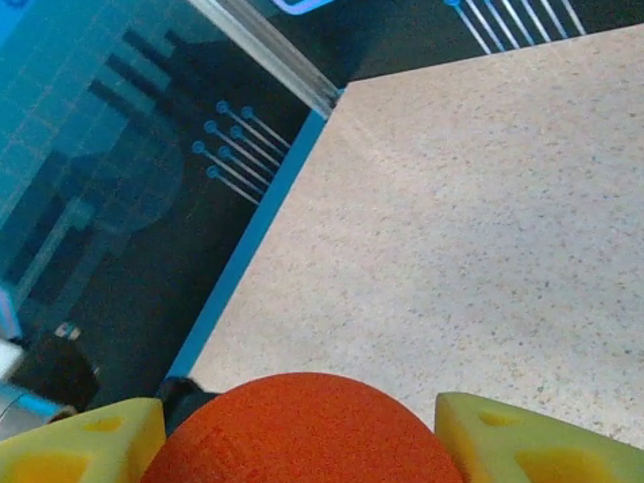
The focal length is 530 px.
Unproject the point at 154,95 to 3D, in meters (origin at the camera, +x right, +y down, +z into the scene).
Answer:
(-0.236, -0.206, 0.725)

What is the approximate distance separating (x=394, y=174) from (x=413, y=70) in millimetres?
177

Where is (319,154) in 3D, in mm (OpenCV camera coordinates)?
(-5, -129, 779)

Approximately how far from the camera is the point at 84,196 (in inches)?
26.94

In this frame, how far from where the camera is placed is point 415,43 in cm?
66.9

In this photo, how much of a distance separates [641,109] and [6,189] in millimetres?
682

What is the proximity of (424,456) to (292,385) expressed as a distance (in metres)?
0.022

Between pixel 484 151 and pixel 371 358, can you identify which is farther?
pixel 484 151

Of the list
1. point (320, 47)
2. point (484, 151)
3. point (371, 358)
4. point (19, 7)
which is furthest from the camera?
point (320, 47)

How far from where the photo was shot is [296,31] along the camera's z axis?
2.535 ft

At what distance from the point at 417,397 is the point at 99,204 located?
48.7 centimetres

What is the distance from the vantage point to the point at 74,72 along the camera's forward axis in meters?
0.661

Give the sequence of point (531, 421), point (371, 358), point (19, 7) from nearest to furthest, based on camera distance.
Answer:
point (531, 421) < point (371, 358) < point (19, 7)

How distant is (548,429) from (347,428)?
29 mm

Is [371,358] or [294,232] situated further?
[294,232]

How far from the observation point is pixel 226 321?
0.727m

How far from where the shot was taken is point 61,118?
0.657 m

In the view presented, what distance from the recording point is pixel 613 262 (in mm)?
399

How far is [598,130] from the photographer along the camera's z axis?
46.6cm

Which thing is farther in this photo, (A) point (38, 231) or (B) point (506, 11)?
(A) point (38, 231)

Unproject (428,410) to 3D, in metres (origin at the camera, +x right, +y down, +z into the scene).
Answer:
(0.087, 0.139, 0.443)

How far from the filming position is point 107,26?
678 mm

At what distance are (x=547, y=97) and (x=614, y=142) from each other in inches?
3.86
